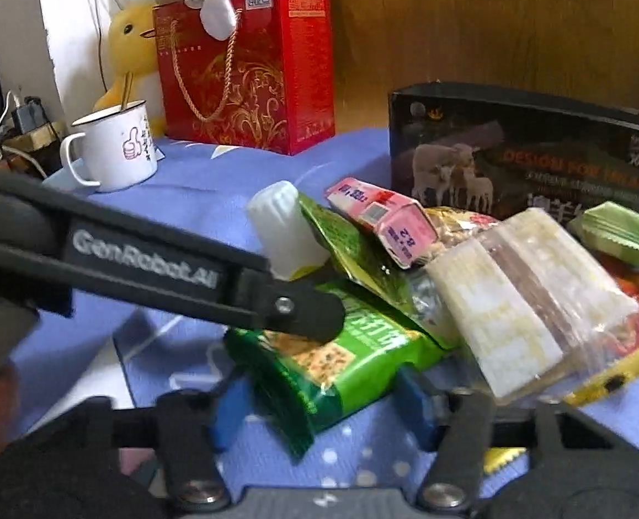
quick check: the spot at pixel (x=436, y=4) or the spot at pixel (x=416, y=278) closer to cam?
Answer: the spot at pixel (x=416, y=278)
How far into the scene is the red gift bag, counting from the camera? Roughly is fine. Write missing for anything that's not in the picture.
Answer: 16 inches
